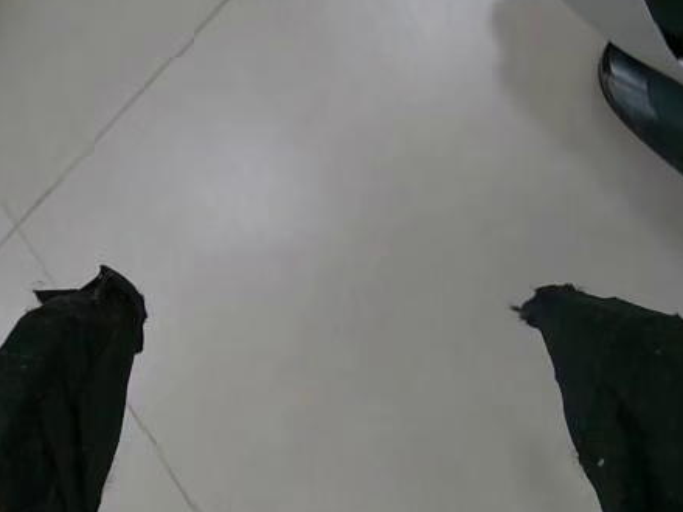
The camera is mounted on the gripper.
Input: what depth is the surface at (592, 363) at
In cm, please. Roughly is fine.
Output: Roughly 9 cm
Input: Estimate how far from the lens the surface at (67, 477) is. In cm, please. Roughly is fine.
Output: Roughly 7 cm
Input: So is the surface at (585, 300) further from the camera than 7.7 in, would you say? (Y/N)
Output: N
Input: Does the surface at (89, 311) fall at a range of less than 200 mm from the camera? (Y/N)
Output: Y
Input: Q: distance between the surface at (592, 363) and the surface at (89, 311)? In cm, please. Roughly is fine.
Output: Roughly 7 cm
